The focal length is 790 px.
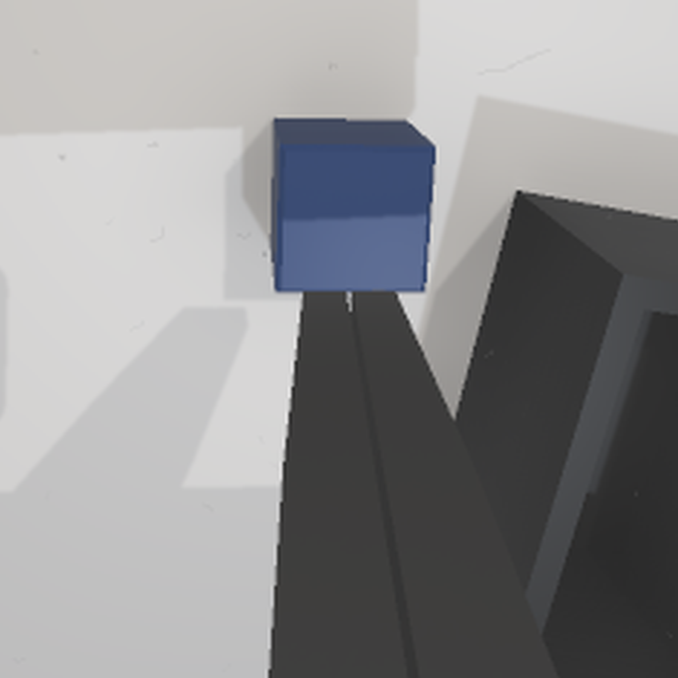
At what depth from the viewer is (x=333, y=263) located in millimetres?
161

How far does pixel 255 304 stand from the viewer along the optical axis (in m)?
0.20

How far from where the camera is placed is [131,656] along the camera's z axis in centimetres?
23.8

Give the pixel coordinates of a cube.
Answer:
(350,206)

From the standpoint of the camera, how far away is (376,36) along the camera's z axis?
6.74 inches

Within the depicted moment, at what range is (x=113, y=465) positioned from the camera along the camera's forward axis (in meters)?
0.21
